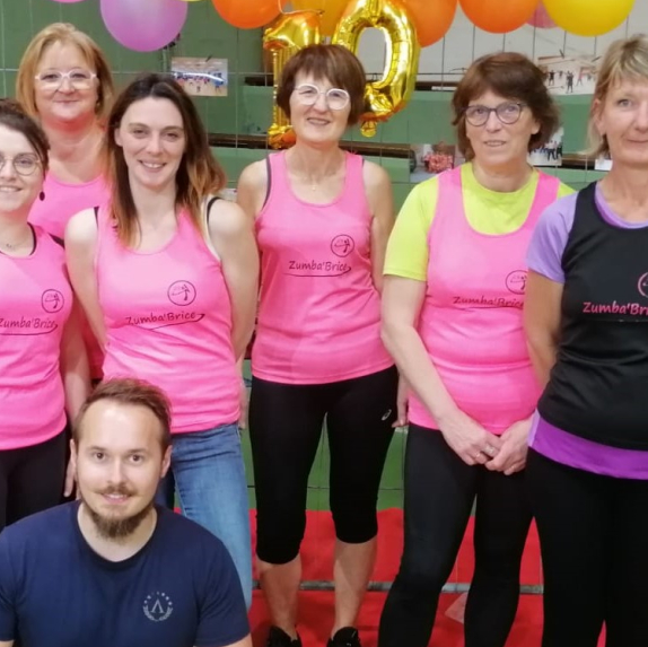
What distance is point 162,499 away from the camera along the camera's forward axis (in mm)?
2148

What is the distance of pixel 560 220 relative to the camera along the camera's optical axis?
76.4 inches

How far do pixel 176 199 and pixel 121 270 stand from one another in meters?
0.19

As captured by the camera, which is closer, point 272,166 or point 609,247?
point 609,247

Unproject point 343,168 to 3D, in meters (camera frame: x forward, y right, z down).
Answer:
(2.40, 0.04, -0.35)

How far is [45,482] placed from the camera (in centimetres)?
208

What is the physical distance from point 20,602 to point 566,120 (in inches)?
183

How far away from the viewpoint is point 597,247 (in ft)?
6.21

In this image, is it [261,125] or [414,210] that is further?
[261,125]

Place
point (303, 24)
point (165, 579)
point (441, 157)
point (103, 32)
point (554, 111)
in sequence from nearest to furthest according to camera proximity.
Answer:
point (165, 579) < point (554, 111) < point (303, 24) < point (441, 157) < point (103, 32)

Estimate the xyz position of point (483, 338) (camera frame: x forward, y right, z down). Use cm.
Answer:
(217, 33, 3)

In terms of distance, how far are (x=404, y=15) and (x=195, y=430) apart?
3.89 feet

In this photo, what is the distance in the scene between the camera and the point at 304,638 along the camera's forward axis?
2.90m

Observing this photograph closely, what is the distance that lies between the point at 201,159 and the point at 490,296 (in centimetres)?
66

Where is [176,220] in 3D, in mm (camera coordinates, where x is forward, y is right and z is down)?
(2127, -303, -210)

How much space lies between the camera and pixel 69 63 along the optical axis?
2317mm

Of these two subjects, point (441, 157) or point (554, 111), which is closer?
point (554, 111)

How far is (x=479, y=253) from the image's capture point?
2.15 meters

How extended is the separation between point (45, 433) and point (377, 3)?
1343mm

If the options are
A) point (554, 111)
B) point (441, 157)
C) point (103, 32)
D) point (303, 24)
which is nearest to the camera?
point (554, 111)

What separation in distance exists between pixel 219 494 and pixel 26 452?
0.41m

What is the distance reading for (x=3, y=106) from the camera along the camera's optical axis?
6.59 ft

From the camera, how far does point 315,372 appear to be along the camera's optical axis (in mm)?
2383
